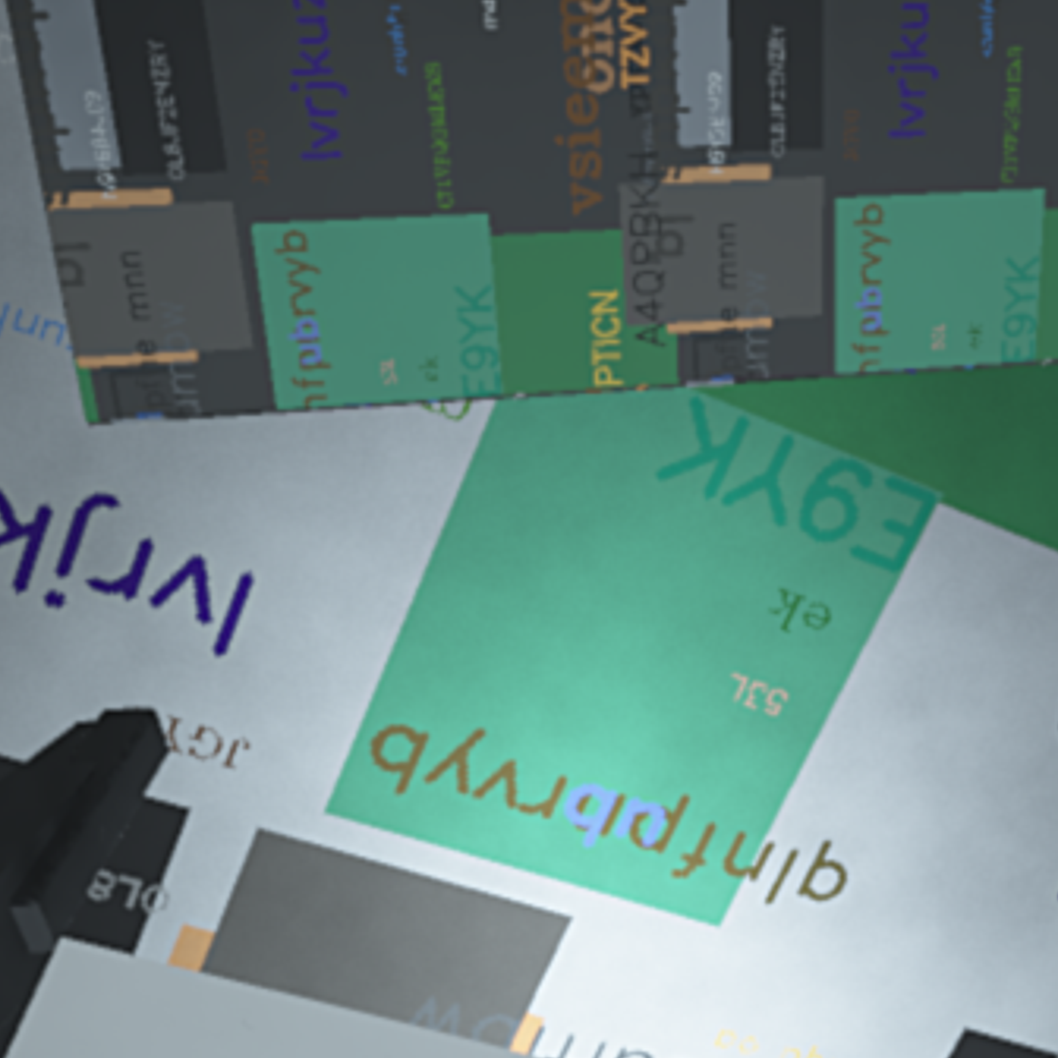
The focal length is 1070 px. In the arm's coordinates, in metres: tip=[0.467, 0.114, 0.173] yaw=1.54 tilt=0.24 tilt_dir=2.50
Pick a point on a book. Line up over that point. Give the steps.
Book: at (565, 26)
Spot straight below the gripper: (571, 452)
Offset right in the image ≈ 0.002 m
Offset up in the image ≈ 0.083 m
Image right, in the arm's axes = (cos(yaw), sin(yaw)) = (cos(1.54), sin(1.54)) = (0.031, 1.000)
Image up, in the arm's axes = (-sin(yaw), cos(yaw)) = (-1.000, 0.031)
Move = offset right · image right + offset up · image up = 0.002 · (0.031, 1.000) + 0.083 · (-1.000, 0.031) = (-0.083, 0.005) m
New position = tip + move = (0.467, 0.114) + (-0.083, 0.005) = (0.384, 0.119) m
Length of the move = √((-0.083)² + 0.005²) = 0.083 m
Already lined up (within 0.02 m)? 0.083 ≥ 0.02, so no
